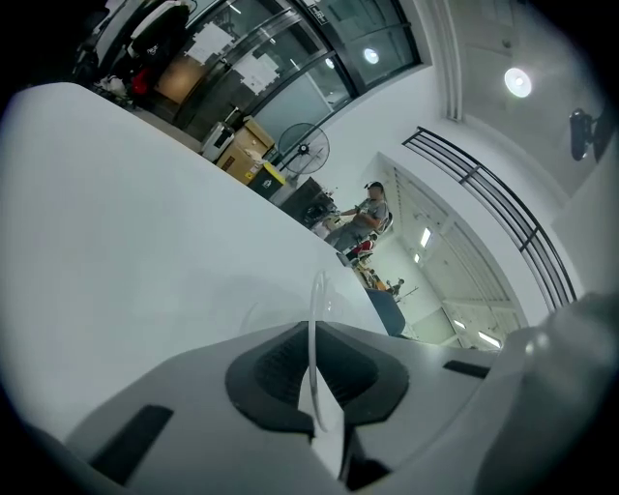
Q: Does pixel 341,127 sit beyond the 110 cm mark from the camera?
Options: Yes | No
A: Yes
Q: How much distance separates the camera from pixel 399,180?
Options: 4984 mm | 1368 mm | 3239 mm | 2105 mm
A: 3239 mm
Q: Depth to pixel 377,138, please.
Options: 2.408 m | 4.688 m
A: 2.408 m
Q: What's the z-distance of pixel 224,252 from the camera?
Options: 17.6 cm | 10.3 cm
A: 17.6 cm
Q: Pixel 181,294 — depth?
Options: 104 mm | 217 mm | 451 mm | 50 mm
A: 104 mm
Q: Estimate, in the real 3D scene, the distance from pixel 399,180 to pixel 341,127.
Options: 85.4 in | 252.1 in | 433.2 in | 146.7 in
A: 85.4 in
